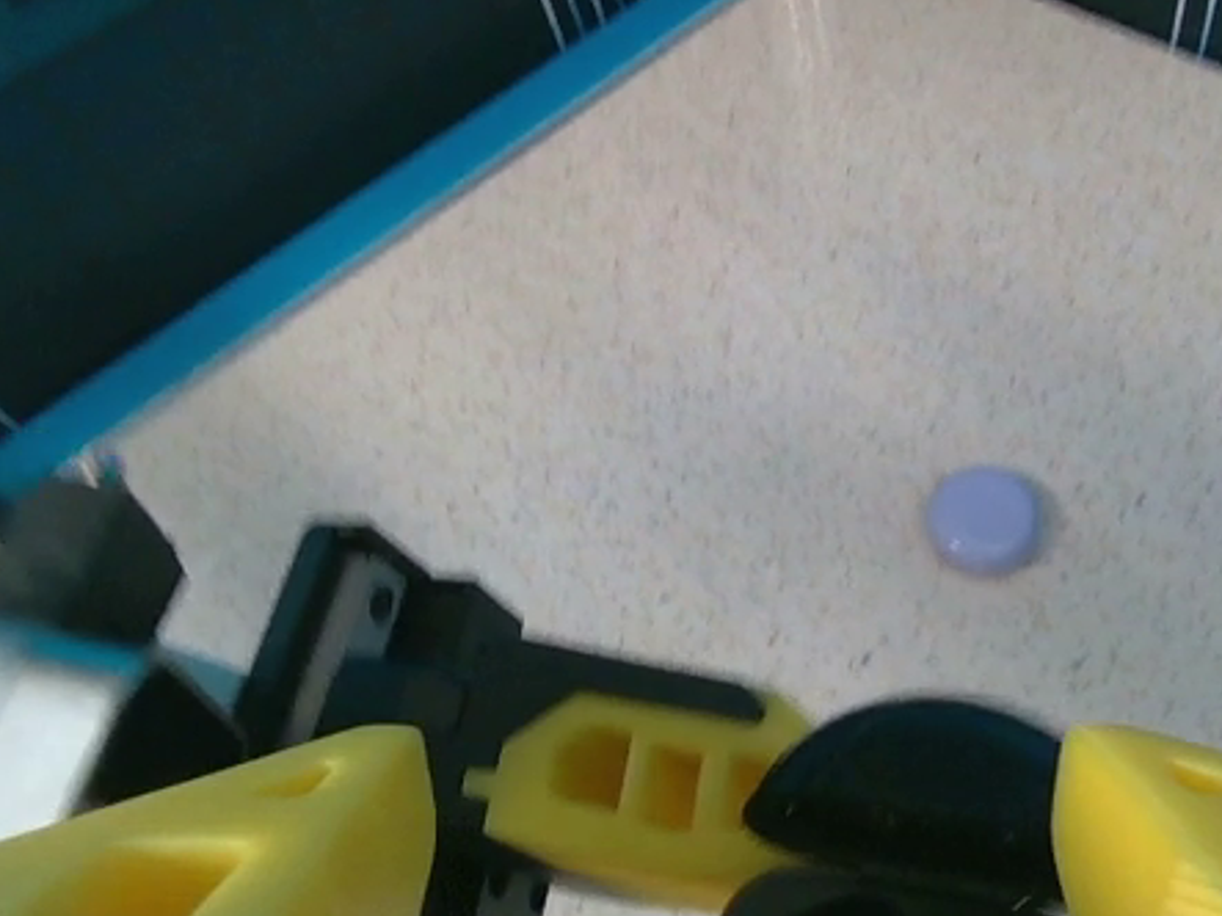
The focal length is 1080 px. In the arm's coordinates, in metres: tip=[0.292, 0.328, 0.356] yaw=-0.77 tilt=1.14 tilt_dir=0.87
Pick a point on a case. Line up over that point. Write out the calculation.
Case: at (903, 787)
Where the gripper would land: (809, 913)
Error right in the picture ≈ 0.013 m
Error up in the picture ≈ 0.014 m
Picture right, in the arm's axes = (cos(yaw), sin(yaw)) = (cos(-0.77), sin(-0.77)) = (0.718, -0.696)
Picture up, in the arm's axes = (-sin(yaw), cos(yaw)) = (0.696, 0.718)
Move = error right × picture right + error up × picture up = 0.013 × (0.718, -0.696) + 0.014 × (0.696, 0.718) = (0.019, 0.001) m
New position = tip + move = (0.292, 0.328) + (0.019, 0.001) = (0.311, 0.329) m
Distance to move = √(0.019² + 0.001²) = 0.019 m
Lined up already (within 0.02 m)? 0.019 < 0.02, so yes
